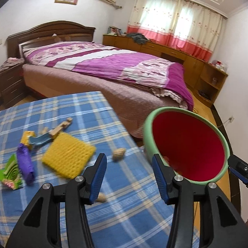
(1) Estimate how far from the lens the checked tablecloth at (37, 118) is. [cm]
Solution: Around 25.1cm.
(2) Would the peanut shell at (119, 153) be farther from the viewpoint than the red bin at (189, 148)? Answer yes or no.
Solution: No.
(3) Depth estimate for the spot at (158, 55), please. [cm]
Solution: Around 242.4cm.
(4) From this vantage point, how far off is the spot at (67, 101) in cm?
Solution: Around 32.6cm.
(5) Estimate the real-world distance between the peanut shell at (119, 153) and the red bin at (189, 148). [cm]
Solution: Around 30.3cm.
